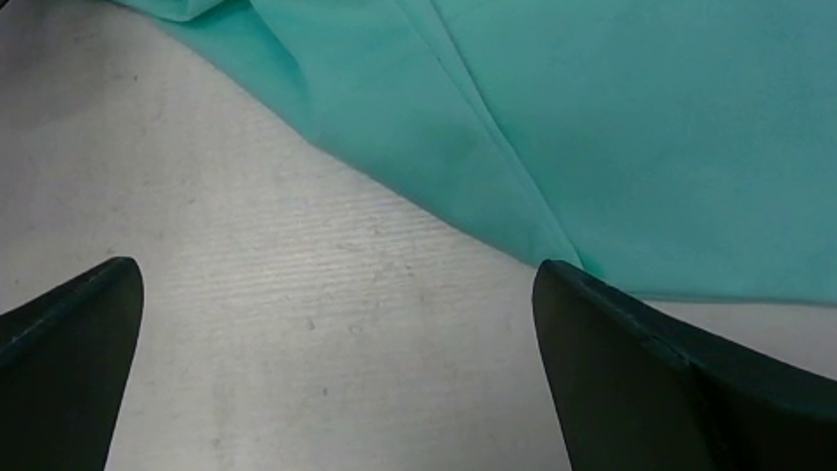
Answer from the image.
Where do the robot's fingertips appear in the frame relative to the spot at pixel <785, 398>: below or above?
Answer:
Above
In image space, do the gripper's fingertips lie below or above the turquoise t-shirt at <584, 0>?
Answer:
Below
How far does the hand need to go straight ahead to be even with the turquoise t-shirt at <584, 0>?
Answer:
155 millimetres
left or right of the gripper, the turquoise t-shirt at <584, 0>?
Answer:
Right
